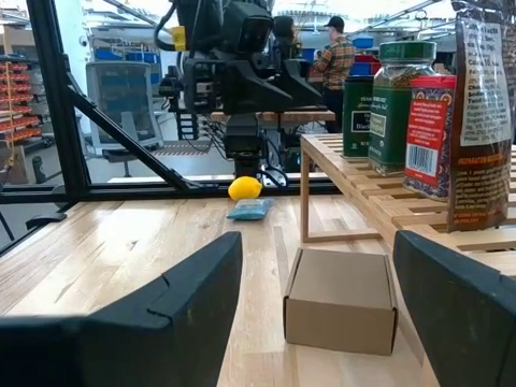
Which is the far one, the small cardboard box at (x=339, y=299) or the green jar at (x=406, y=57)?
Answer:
the small cardboard box
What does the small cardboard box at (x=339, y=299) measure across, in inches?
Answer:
Around 4.0 inches across.
